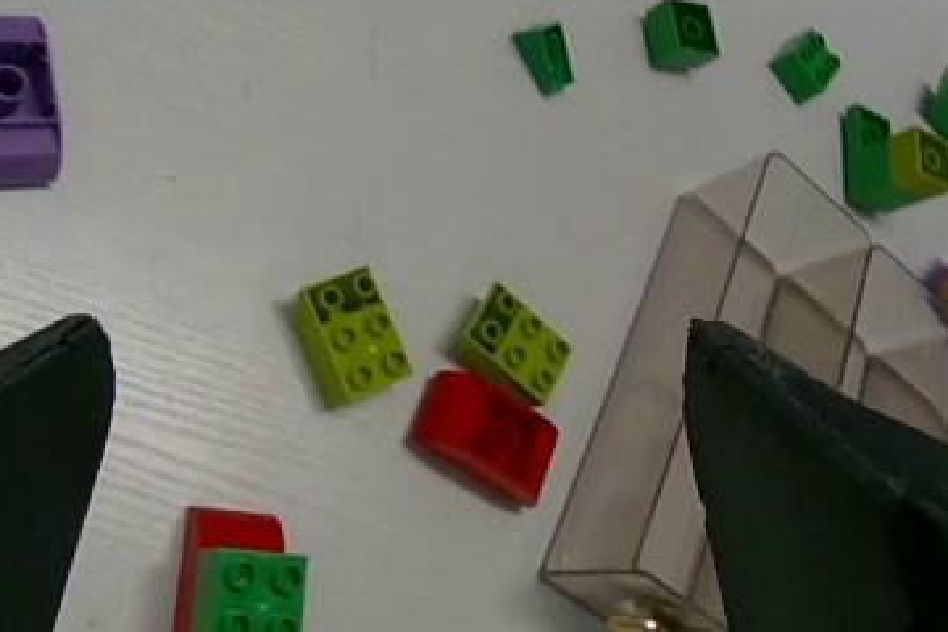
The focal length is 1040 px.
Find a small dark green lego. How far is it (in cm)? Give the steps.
Location: (680, 43)
Endpoints: (645, 41), (712, 27)
Size in pixels = √((712 − 645)² + (41 − 27)²) = 68 px
True size ≈ 3.8 cm
Depth = focal length × true size / size in pixels = 1040 × 3.8 / 68 = 58.1 cm
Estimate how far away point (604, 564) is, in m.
0.407
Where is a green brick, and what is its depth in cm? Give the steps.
Location: (248, 604)
Endpoints: (195, 599), (303, 607)
Size in pixels = √((303 − 195)² + (607 − 599)²) = 108 px
True size ≈ 3.5 cm
Depth = focal length × true size / size in pixels = 1040 × 3.5 / 108 = 33.7 cm
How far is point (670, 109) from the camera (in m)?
0.562
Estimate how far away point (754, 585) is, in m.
0.116
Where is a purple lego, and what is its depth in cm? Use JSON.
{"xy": [9, 138], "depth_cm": 34.9}
